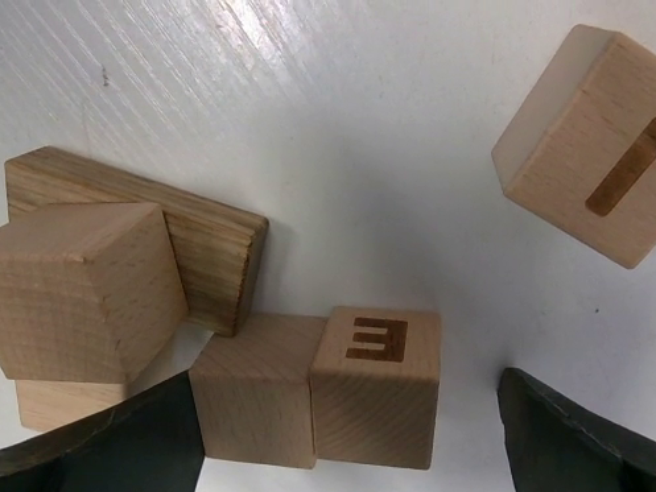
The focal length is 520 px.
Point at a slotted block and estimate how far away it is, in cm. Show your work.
Location: (378, 362)
Edge pixels: (367, 464), (381, 310)
Span in pixels = √((381 − 367)² + (464 − 310)²) = 155 px
True span ≈ 4.0 cm
Depth = focal length × true span / span in pixels = 520 × 4.0 / 155 = 13.4 cm
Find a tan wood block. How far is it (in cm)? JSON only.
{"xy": [618, 141], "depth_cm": 8.6}
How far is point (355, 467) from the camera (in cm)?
17.6
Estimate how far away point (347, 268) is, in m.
0.14
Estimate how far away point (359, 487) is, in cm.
18.1
